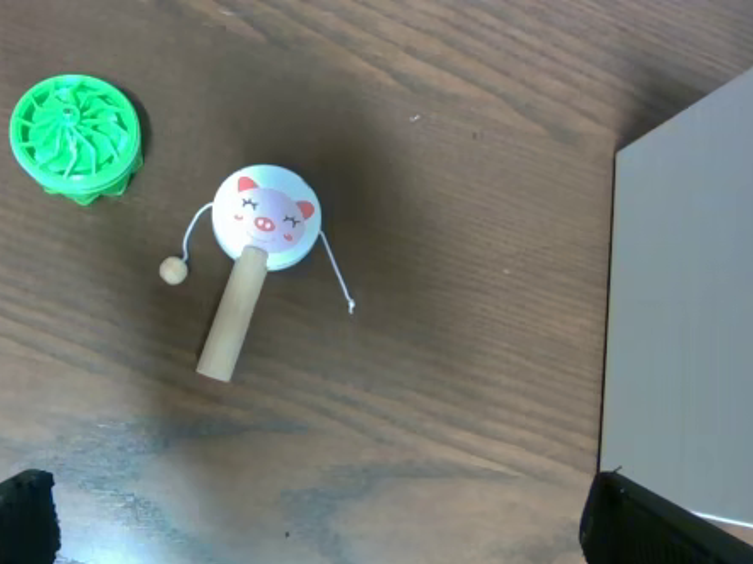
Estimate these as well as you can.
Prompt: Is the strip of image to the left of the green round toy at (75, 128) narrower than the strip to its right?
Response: yes

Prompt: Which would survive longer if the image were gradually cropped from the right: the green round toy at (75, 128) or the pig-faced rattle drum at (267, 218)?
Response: the green round toy

